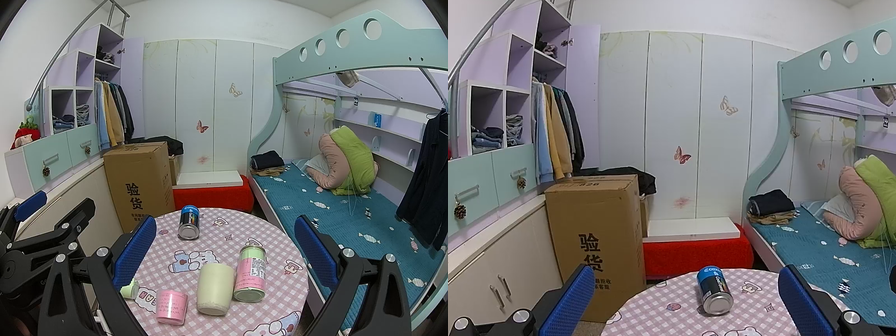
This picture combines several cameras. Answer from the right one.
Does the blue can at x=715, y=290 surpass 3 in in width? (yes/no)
no
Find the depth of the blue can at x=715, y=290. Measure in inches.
approx. 18.5 in
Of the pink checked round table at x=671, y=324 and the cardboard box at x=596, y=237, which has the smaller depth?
the pink checked round table
